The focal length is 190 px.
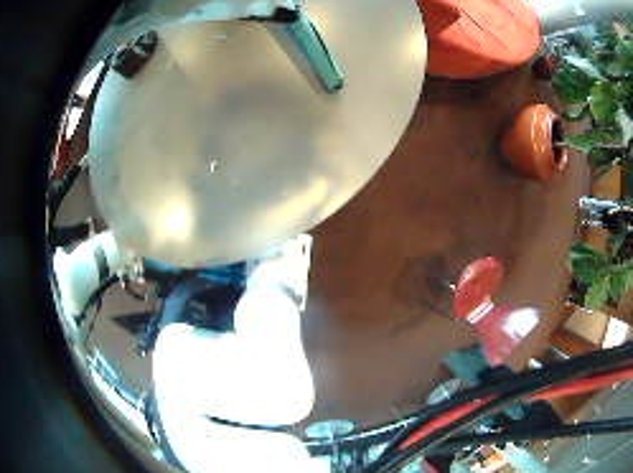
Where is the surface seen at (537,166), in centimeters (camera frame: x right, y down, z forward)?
(150.0, -49.5, 66.6)

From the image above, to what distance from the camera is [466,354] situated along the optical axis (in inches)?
61.06

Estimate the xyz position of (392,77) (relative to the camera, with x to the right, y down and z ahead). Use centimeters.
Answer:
(12.2, -31.1, 27.7)

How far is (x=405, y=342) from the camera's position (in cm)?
149.8

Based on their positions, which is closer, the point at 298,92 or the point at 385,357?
the point at 298,92

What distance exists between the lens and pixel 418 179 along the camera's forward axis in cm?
109.5

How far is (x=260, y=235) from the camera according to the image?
1.167 ft

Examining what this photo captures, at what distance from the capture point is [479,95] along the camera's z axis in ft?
2.892

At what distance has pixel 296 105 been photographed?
295 mm

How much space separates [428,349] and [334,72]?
223.0 cm

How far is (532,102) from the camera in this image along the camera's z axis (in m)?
0.817

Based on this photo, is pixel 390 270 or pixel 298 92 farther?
pixel 390 270

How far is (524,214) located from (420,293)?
150.9 cm

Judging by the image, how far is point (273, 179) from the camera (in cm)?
32.9

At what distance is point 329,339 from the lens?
4.661 ft

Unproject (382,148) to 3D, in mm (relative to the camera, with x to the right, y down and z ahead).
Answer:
(115, -166, 320)

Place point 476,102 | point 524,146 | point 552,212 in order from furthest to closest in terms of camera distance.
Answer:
point 552,212
point 476,102
point 524,146

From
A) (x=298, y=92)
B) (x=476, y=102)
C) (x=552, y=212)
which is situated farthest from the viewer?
(x=552, y=212)

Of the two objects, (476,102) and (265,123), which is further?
(476,102)

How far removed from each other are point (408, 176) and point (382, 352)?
4.938 ft

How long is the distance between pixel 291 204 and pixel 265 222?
55 mm

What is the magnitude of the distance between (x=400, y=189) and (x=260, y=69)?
1.061m

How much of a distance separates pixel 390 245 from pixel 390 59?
110.8cm
